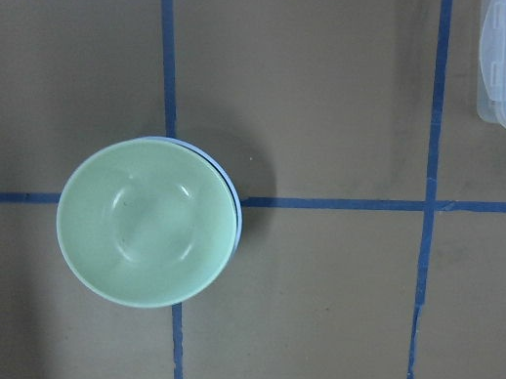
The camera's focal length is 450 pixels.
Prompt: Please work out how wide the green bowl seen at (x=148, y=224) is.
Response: Looks like 0.137 metres.

